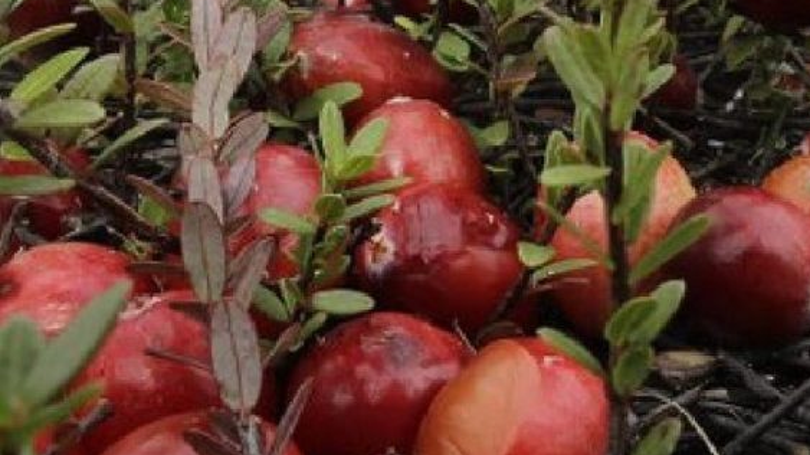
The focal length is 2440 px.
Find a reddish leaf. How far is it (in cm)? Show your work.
Location: (235, 356)
Endpoints: (226, 298), (245, 412)
Apparent span = sqrt((245 - 226)^2 + (412 - 298)^2) = 116 px
True span: about 1.1 cm
Depth = focal length * true span / apparent span = 2440 * 1.1 / 116 = 23.1 cm
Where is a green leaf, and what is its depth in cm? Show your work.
Location: (74, 346)
Endpoints: (28, 402), (128, 282)
Apparent span = sqrt((128 - 28)^2 + (402 - 282)^2) = 156 px
True span: about 1.2 cm
Depth = focal length * true span / apparent span = 2440 * 1.2 / 156 = 18.8 cm
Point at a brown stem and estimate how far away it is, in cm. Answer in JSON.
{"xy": [127, 10], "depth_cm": 30.7}
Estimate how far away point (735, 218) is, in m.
0.29
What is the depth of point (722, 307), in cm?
28.6
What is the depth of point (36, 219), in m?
0.30
